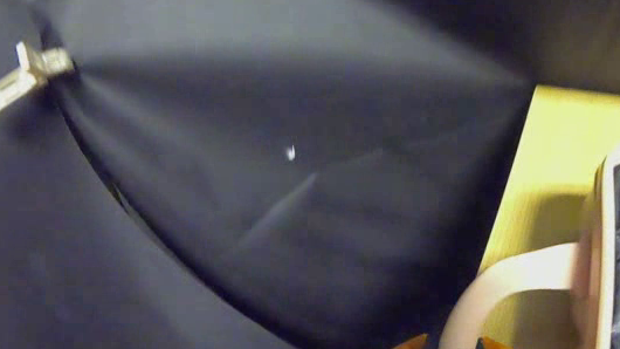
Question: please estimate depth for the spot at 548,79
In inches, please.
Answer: 12.9 inches

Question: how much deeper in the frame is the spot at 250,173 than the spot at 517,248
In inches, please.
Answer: 7.0 inches

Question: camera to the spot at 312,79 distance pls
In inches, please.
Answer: 14.6 inches

